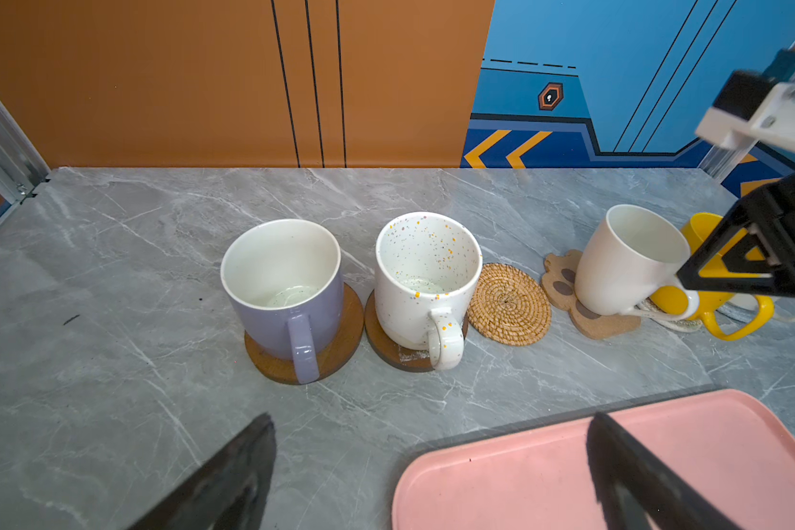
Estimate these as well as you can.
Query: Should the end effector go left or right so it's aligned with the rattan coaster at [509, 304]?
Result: right
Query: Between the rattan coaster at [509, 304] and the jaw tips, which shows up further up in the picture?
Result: the rattan coaster at [509, 304]
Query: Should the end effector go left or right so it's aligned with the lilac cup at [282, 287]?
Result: left
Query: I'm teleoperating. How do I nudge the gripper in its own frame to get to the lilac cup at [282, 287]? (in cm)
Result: left by 14.2 centimetres, down by 8.3 centimetres, forward by 20.5 centimetres
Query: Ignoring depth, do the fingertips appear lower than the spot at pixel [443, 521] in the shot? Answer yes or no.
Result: no
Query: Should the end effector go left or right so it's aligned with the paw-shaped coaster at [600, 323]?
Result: right
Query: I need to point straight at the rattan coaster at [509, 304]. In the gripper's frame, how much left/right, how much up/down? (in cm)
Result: right by 9.3 centimetres, down by 13.2 centimetres
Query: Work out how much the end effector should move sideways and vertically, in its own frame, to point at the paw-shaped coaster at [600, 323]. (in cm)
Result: right by 19.8 centimetres, down by 15.0 centimetres
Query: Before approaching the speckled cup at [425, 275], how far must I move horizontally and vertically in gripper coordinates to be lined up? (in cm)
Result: left by 0.4 centimetres, down by 9.1 centimetres
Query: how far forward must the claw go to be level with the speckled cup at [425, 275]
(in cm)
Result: 23.8 centimetres
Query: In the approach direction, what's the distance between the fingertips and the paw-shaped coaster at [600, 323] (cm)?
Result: 23.3 centimetres
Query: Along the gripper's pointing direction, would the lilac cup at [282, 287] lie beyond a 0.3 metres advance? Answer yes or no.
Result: no
